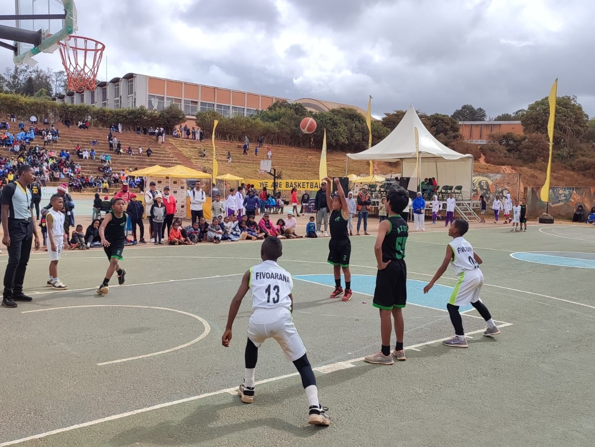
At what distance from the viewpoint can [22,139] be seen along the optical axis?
41.6m

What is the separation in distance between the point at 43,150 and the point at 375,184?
24777mm

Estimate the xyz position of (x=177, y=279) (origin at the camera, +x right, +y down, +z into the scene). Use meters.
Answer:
(-2.41, 1.12, 10.71)

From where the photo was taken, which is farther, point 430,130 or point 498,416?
point 430,130

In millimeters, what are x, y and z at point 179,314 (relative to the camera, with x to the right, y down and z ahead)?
(-1705, 1304, 7719)

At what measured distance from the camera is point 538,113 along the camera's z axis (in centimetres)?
6818

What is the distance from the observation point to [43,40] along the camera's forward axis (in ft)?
27.2

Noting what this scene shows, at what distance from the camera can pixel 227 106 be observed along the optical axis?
7874cm

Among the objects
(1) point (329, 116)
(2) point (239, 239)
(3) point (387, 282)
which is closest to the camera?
(3) point (387, 282)

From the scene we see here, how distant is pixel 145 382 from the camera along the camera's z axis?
16.6 ft

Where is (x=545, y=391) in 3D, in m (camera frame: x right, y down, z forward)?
(2.33, 1.57, 5.09)

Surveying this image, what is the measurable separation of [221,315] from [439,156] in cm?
2489

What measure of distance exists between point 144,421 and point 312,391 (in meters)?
1.34

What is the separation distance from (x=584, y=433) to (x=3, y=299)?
25.5ft

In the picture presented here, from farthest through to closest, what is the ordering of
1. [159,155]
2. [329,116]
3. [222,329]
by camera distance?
[329,116], [159,155], [222,329]

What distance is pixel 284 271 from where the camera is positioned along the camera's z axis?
4.62m

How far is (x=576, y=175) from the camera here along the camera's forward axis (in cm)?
5739

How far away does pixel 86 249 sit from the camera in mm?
15773

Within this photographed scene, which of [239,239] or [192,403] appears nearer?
[192,403]

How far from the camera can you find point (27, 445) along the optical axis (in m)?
3.77

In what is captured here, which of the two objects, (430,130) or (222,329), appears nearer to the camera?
(222,329)

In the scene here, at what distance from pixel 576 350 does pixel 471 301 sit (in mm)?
1301

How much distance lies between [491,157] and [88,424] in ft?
208
